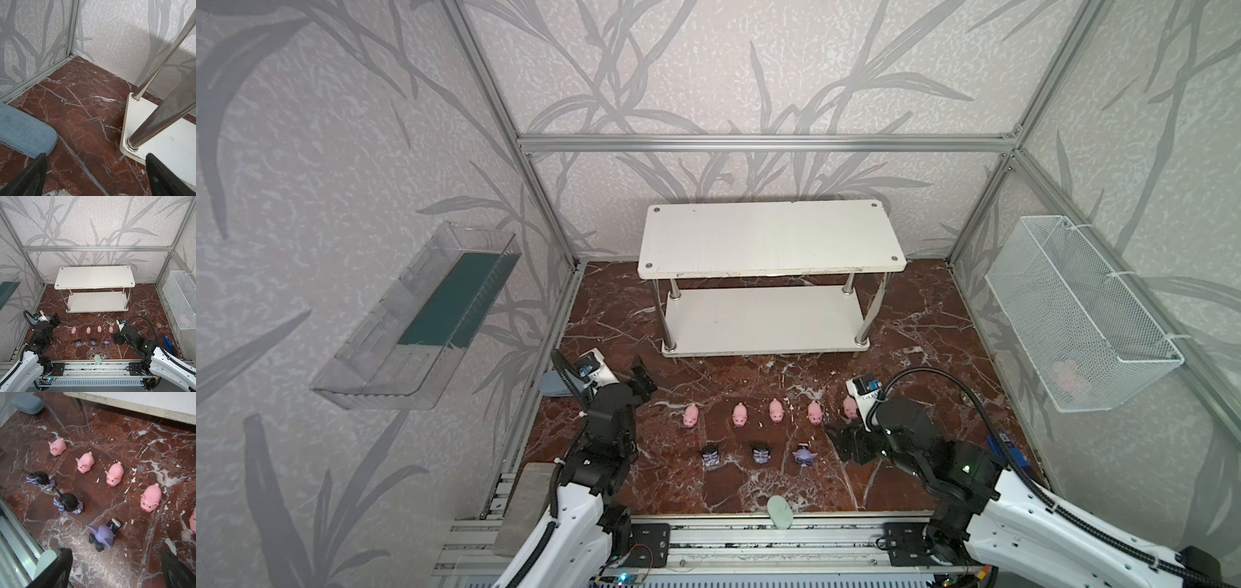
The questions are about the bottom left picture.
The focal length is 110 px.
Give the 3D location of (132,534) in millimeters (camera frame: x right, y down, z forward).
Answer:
(65, 78, 197)

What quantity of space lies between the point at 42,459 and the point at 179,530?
388 millimetres

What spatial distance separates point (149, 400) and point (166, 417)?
4.8 cm

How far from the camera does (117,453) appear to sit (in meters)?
0.27

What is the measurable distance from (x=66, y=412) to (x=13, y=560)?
0.42m

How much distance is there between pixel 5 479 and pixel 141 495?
1.354ft

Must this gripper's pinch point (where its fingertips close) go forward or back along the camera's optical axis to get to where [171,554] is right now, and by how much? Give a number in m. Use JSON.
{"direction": "back", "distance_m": 0.019}

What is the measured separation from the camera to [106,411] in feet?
1.11

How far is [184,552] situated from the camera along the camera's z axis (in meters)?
0.16

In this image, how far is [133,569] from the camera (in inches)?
7.01

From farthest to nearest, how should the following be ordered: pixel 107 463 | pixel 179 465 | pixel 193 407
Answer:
pixel 107 463
pixel 179 465
pixel 193 407

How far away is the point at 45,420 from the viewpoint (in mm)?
431

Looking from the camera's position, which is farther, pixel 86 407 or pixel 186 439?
pixel 86 407

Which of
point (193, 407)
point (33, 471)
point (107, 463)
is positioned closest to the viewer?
point (193, 407)

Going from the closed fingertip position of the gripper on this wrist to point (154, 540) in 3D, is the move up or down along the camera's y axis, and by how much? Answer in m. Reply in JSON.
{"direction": "down", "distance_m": 0.032}

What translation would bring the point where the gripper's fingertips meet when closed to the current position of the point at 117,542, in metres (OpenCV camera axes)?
(0.024, 0.041, 0.109)

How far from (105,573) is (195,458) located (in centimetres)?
27.0

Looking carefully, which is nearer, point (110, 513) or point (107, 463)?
point (110, 513)

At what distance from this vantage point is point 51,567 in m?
0.08

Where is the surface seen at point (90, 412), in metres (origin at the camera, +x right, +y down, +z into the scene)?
(-0.020, -0.230, 0.361)

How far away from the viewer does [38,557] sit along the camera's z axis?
25.3 centimetres

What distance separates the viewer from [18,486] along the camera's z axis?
14.03 inches

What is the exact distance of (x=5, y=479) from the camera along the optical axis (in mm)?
388

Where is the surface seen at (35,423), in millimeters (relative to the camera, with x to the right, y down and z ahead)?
(-221, -228, 447)

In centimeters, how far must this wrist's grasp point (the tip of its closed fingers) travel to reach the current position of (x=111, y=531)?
9.9

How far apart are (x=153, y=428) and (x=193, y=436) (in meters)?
0.09

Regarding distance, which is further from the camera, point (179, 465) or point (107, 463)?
point (107, 463)
